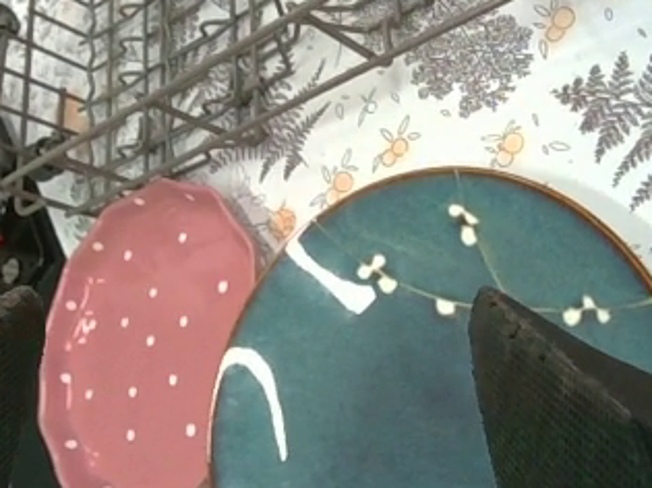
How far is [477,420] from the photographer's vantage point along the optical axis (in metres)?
0.335

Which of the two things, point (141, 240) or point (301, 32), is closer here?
point (301, 32)

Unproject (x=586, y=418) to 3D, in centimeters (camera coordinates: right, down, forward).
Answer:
(3.0, 2.0, 9.7)

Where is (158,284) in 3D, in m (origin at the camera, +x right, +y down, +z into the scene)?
(-0.101, 0.024, 0.485)

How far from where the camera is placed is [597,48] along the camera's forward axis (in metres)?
0.352

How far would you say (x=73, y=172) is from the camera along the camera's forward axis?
56.4cm

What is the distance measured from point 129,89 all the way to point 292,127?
0.544ft

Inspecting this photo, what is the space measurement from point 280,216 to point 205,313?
0.224 feet

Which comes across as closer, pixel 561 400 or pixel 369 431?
pixel 561 400

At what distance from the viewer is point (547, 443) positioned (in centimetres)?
11.1

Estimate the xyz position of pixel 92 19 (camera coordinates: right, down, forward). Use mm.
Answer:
(-182, -174, 611)

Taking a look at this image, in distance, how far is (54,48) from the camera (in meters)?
0.647

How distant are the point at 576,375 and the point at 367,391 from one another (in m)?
0.270

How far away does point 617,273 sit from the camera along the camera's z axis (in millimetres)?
300

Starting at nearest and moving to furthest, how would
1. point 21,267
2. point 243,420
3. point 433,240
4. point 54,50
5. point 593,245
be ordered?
point 593,245 < point 433,240 < point 243,420 < point 21,267 < point 54,50

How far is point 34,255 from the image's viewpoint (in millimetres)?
595

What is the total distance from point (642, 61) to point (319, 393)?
0.199 meters

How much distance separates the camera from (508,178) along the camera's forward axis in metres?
0.331

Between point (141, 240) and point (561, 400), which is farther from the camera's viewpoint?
point (141, 240)

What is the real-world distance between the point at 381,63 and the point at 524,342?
284 millimetres

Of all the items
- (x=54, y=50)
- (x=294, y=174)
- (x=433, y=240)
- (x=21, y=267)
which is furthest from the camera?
(x=54, y=50)

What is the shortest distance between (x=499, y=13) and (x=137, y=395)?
28.8 centimetres

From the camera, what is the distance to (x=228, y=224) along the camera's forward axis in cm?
45.2
